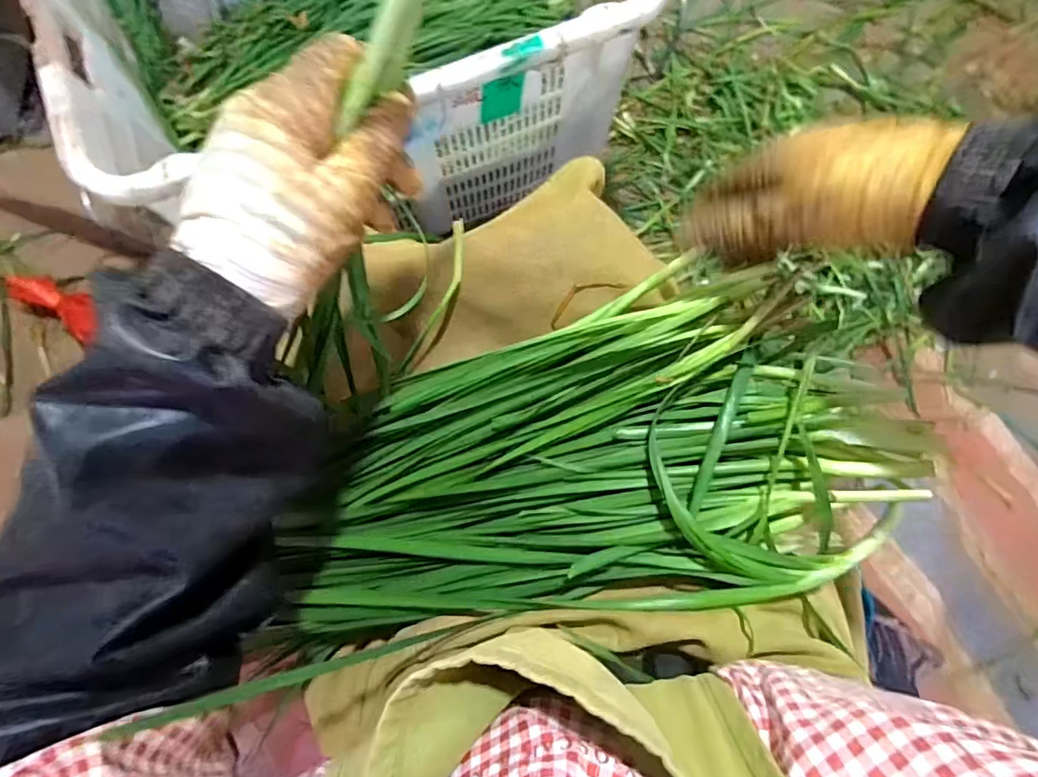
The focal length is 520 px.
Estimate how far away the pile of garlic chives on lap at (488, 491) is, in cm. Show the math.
Endpoints: (145, 726), (919, 429)
Real size ≈ 51.2 cm
Size in the image = √((919 - 145)² + (726 - 429)²) = 829 px
Depth = focal length × real size / size in the image = 520 × 51.2 / 829 = 32.1 cm
